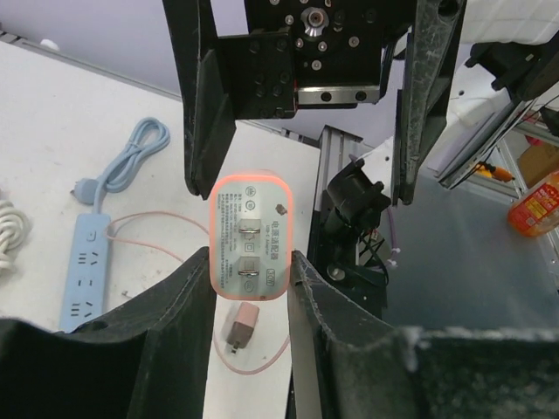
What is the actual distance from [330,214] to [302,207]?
0.249ft

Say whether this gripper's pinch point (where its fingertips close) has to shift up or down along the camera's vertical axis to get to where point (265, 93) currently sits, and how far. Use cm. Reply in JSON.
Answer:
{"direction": "up", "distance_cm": 8.5}

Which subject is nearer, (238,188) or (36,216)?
(238,188)

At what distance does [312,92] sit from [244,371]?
372 millimetres

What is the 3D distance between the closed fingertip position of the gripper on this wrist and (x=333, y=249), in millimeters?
491

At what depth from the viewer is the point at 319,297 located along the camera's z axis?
0.094 metres

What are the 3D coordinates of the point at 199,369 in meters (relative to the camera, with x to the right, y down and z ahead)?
(-0.023, 0.045, 0.105)

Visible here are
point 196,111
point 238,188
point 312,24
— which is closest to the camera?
point 238,188

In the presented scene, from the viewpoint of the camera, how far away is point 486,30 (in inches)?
12.82

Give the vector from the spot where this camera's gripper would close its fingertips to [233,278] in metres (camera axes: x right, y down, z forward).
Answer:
(-0.004, 0.004, -0.025)

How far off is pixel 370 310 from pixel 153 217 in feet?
1.189

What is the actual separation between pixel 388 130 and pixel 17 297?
2.428 ft

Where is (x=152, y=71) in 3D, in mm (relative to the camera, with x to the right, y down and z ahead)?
(-277, -301, 812)

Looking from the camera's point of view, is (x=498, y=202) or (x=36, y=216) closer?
(x=36, y=216)

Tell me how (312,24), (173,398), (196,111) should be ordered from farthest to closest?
1. (312,24)
2. (196,111)
3. (173,398)

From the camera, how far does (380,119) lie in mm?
826

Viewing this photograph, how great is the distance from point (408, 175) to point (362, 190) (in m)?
0.389

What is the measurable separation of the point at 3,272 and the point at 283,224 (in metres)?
0.484

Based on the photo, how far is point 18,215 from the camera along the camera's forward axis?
1.570 ft

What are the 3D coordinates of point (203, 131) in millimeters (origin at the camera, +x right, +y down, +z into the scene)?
(-36, -37, 179)

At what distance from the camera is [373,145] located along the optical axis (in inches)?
34.25

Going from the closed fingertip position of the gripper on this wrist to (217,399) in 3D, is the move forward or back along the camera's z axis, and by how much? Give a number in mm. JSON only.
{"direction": "forward", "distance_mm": 290}

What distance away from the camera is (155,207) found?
1.925ft

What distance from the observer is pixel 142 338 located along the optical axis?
0.061 meters

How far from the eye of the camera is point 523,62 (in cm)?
38.9

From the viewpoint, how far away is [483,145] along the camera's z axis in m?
0.790

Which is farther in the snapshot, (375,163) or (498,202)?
(498,202)
